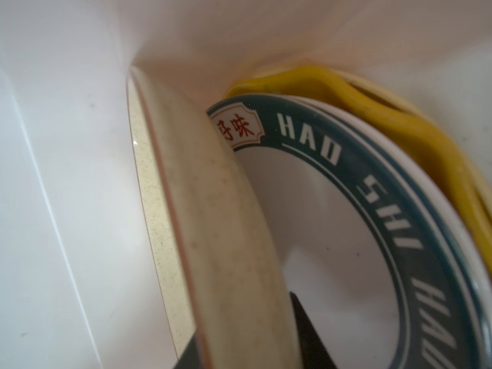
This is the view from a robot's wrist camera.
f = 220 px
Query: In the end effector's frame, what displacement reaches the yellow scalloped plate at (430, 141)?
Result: 57 mm to the right, then 66 mm up, then 5 mm forward
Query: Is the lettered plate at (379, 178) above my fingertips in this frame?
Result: Yes
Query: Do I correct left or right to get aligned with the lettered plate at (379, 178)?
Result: Right
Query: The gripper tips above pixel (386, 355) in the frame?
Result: Yes
